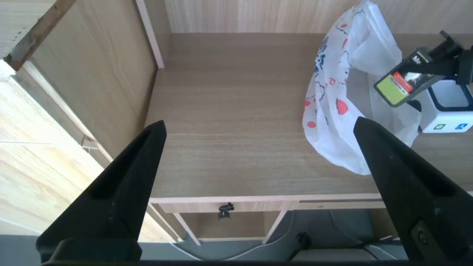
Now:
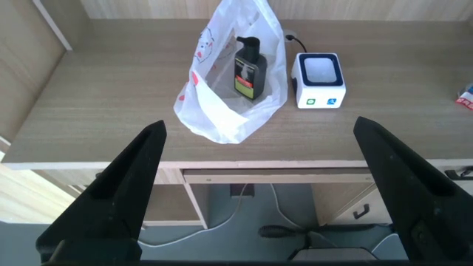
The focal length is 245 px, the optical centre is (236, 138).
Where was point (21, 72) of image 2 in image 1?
[132, 95]
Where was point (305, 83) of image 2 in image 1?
[439, 109]
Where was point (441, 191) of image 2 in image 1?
on the gripper
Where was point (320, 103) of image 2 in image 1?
[448, 128]
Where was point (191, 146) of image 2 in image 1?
[325, 177]
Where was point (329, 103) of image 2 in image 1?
[458, 127]
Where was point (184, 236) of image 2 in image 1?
[244, 251]
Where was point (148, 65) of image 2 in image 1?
[249, 84]
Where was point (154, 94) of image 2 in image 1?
[266, 117]
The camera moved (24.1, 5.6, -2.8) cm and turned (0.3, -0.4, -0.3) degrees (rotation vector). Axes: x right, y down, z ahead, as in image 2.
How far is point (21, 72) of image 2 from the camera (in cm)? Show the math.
Same point in image 1: (132, 95)
Lens distortion: small
Corrected for the turn = (132, 95) rotated by (-0.3, 0.4, 0.3) degrees = (134, 96)
Parallax in x = 134 - 21 = 113 px
Pixels from centre = 134 - 236 = -102 px
Depth = (focal length · move right - pixels from centre · move ahead) / parallax = (245 · 24.1 - (-102) · (-2.8)) / 113 = (5904.5 - 285.6) / 113 = 5618.9 / 113 = 49.7 cm
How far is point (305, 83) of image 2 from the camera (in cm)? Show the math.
Same point in image 1: (439, 109)
Lens distortion: small
Corrected for the turn = (439, 109) rotated by (-0.3, 0.4, 0.3) degrees = (442, 111)
Parallax in x = 442 - 305 = 137 px
Pixels from centre = 442 - 236 = 206 px
Depth = (focal length · move right - pixels from centre · move ahead) / parallax = (245 · 24.1 - 206 · (-2.8)) / 137 = (5904.5 - (-576.8)) / 137 = 6481.3 / 137 = 47.3 cm
